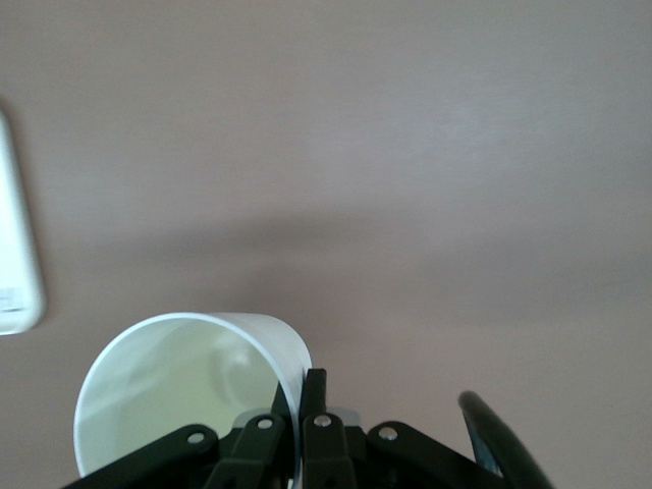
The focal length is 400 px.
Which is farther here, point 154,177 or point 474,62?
point 154,177

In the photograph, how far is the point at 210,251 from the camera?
0.34 metres

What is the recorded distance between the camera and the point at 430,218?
0.32 metres

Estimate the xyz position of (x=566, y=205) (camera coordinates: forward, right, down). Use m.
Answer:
(0.314, 0.191, -0.033)

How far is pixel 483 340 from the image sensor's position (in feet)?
1.10

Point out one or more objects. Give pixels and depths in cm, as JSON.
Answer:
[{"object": "white cup", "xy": [193, 391], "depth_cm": 19.0}]

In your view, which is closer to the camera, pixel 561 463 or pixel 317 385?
pixel 317 385

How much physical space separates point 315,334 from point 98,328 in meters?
0.20

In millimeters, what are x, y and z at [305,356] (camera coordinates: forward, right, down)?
(196, -12, 55)

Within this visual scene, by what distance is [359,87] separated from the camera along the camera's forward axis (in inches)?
12.32

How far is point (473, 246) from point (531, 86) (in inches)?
5.17

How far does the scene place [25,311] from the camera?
0.36 meters

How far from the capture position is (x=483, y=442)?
0.12 metres

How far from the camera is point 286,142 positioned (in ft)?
1.06

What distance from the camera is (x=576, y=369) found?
33.3 cm

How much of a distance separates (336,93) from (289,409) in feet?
0.84

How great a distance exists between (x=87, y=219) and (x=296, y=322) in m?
0.21

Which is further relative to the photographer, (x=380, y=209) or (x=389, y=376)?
(x=389, y=376)
